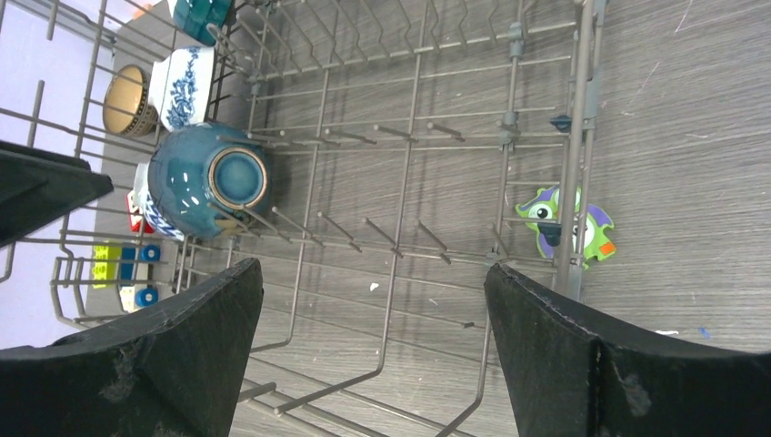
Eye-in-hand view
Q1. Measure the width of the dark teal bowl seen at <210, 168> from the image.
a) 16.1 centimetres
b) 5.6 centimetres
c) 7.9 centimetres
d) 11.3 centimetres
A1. d) 11.3 centimetres

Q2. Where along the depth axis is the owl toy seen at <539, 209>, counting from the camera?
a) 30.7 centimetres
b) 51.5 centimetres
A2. a) 30.7 centimetres

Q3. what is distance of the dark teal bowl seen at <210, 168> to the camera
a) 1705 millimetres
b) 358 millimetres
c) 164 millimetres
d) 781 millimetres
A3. b) 358 millimetres

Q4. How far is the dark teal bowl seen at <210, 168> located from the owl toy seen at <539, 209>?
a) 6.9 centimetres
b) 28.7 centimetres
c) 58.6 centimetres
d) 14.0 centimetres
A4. b) 28.7 centimetres

